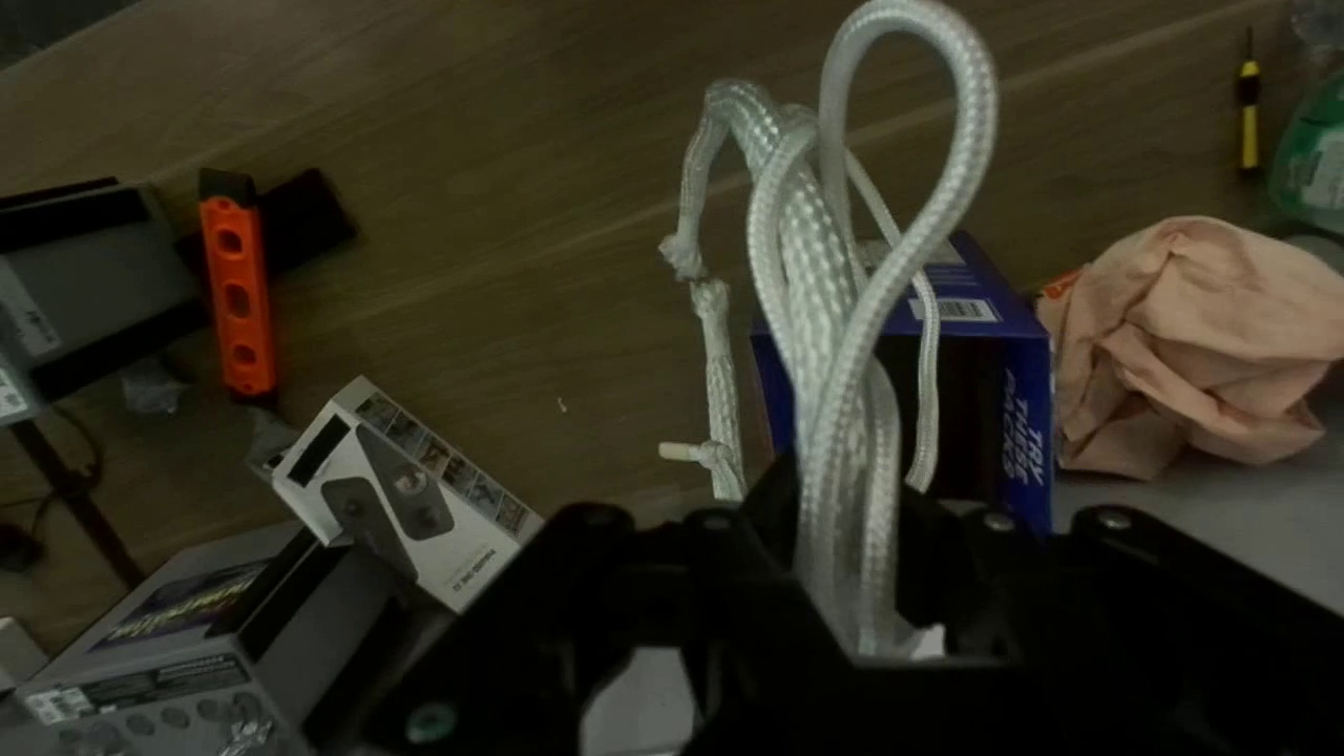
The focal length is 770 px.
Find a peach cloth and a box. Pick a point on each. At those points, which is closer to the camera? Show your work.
Peach cloth: at (1197, 321), depth ≈ 54.2 cm
Box: at (380, 486), depth ≈ 69.8 cm
Depths: 54.2 < 69.8
Answer: peach cloth
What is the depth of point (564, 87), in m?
0.605
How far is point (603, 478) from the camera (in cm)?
75.4
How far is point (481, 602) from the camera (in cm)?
10.4
